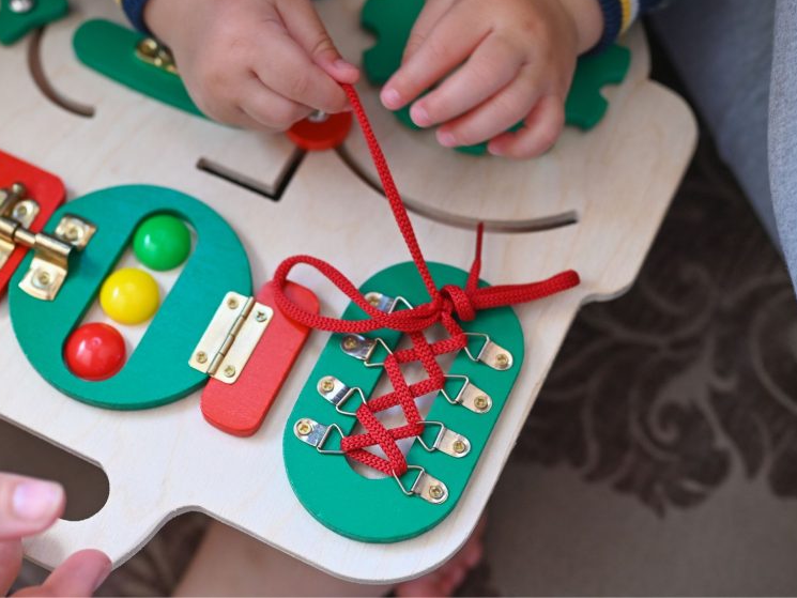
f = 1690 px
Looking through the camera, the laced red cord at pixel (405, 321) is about 70.4 centimeters away.
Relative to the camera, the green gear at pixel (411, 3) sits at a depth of 79.8 centimeters.
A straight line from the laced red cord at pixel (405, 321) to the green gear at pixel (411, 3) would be 17.2 centimeters long.
